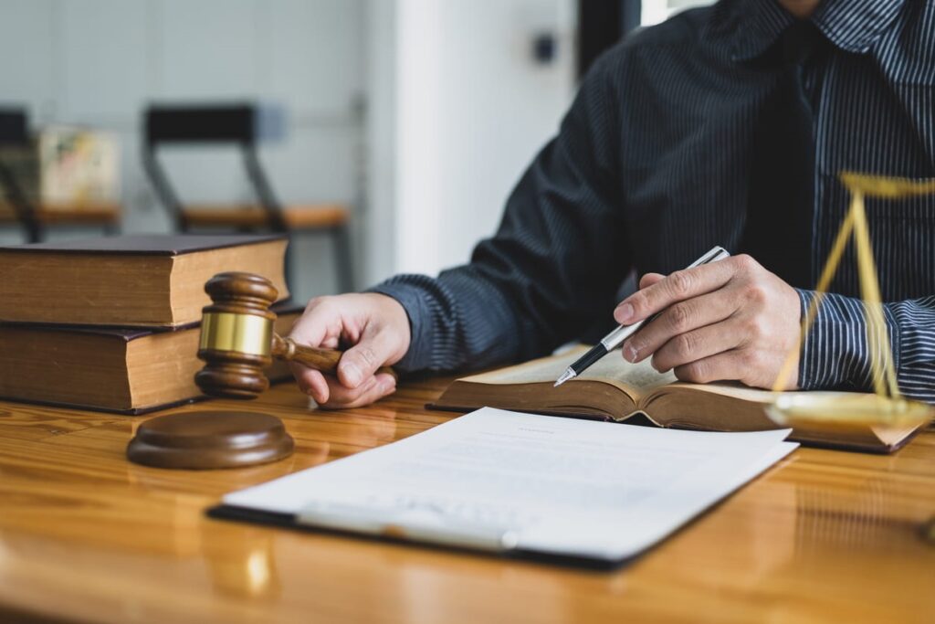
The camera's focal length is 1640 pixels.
Hey, which is nearer the camera, the metal clip on clipboard at pixel (410, 524) or the black pen at pixel (625, 328)?
A) the black pen
B) the metal clip on clipboard
B
How far off is the white paper document at pixel (522, 482) from whoever took this picture?
A) 157 millimetres
B) 506 millimetres
C) 910 millimetres
D) 282 millimetres
C
I want to know how far the shirt cuff at pixel (841, 344) is from the thick hardcover book at pixel (650, 399).
A) 148 millimetres
B) 654 millimetres
C) 311 millimetres
D) 70 millimetres
A
distance from camera to the wooden sound block at pixel (210, 439)?
A) 965 millimetres
B) 505 millimetres
A
How far does the camera sit from the shirt cuff at pixel (841, 344)?
A) 1128 millimetres
B) 785 millimetres
C) 546 millimetres
A
From this vantage point, how far off is the thick hardcover book at pixel (650, 399)?
A) 353 millimetres
B) 1085 millimetres
C) 201 millimetres
D) 619 millimetres
B
Tell me how far into the scene the surface at (670, 201) sits, measured from the camera.
A) 1489 millimetres
B) 2505 millimetres
A
How far would I have to move to get from the metal clip on clipboard at pixel (410, 524) to the white paper document at pixel (522, 482) in a straight line?
A) 321 millimetres
B) 97 millimetres
C) 177 millimetres
B
